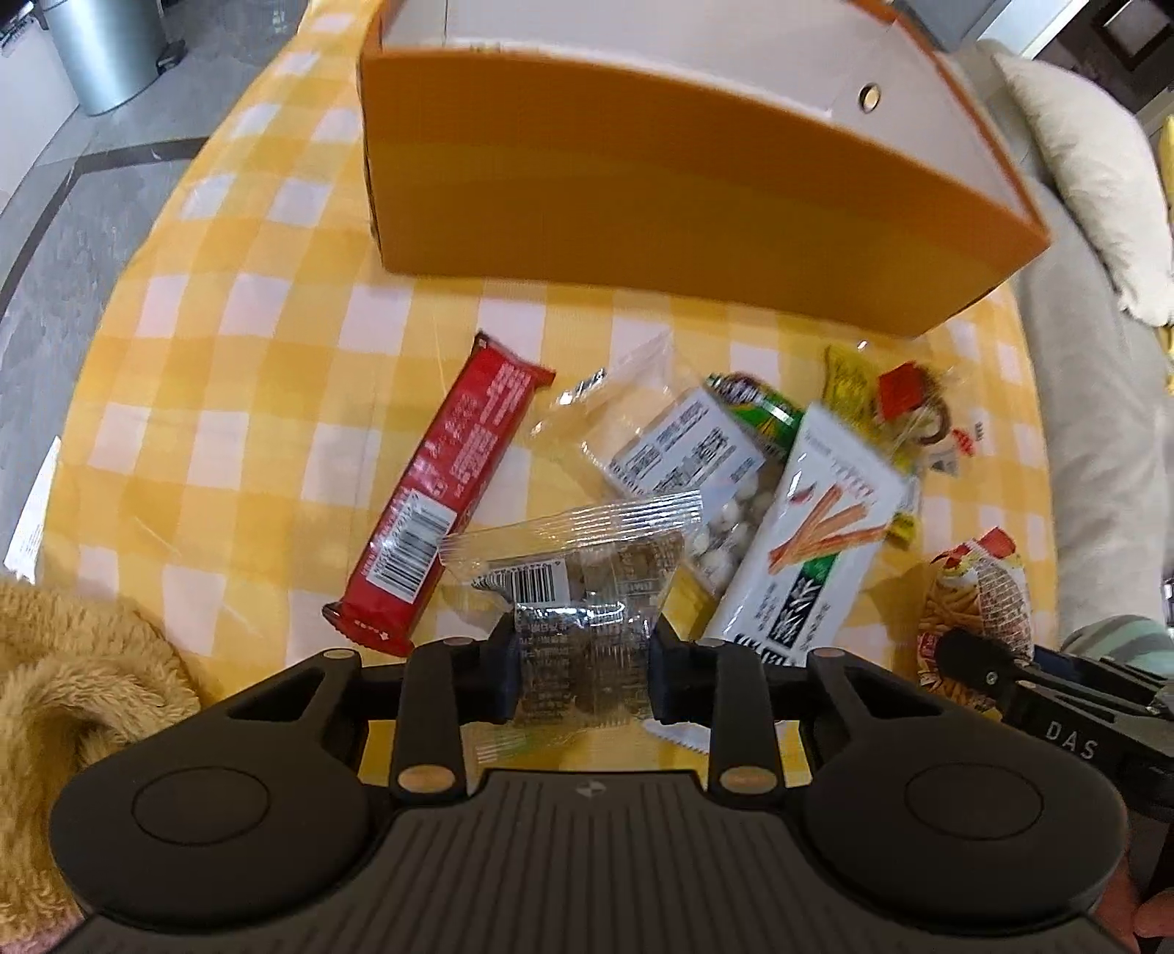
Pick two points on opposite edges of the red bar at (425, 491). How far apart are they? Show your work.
Physical size ≈ 2.8 cm
Edges: (400, 478), (471, 516)
Size in the image = √((471 − 400)² + (516 − 478)²) = 81 px
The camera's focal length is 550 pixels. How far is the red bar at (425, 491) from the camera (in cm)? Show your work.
Distance from the camera = focal length × physical size ÷ size in the image = 550 × 2.8 ÷ 81 = 19.0 cm
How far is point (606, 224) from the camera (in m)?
0.19
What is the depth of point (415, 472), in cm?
18.1
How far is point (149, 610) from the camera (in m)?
0.16
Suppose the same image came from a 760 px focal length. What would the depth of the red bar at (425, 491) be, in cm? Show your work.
Distance from the camera = focal length × physical size ÷ size in the image = 760 × 2.8 ÷ 81 = 26.3 cm
